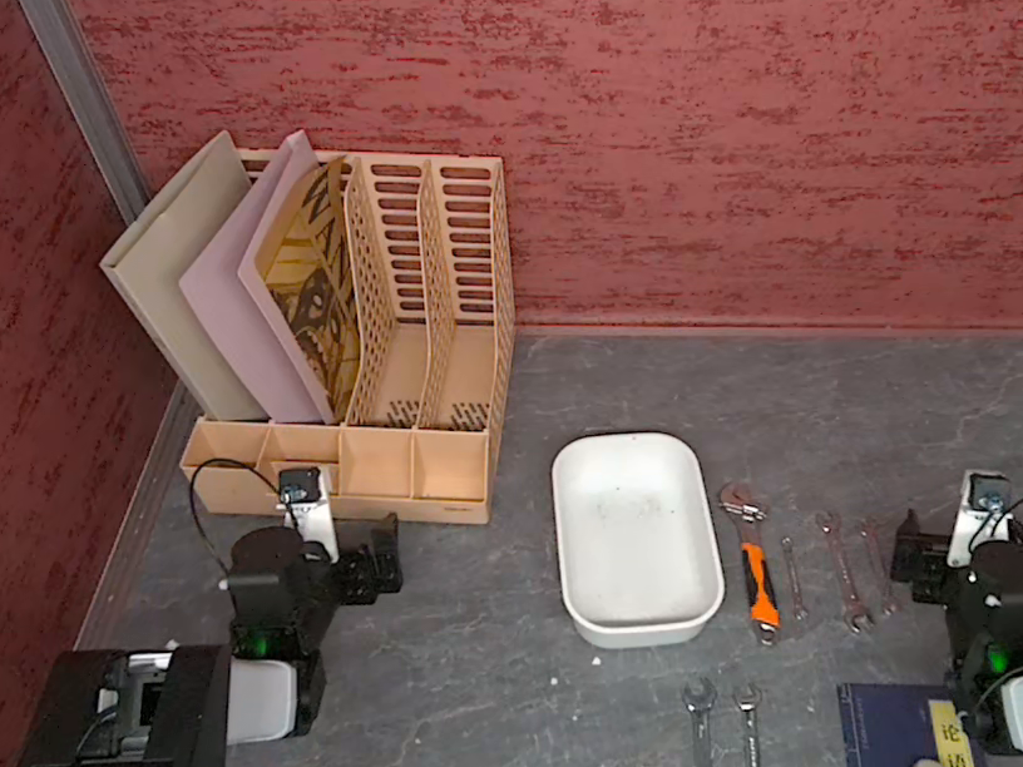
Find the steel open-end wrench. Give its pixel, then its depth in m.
(698, 697), 0.913 m
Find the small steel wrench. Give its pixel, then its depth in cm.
(826, 528), 103.8 cm
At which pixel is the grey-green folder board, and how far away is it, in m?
(148, 268), 0.890 m
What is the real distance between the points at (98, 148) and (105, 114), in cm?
4.4
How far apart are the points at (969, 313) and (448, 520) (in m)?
0.77
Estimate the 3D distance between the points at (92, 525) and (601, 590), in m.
0.58
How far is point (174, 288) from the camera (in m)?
0.87
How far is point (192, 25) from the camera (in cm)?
93.8
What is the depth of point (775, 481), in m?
1.08
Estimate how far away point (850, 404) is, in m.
1.16
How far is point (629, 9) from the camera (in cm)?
92.0
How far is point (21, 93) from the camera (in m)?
0.89
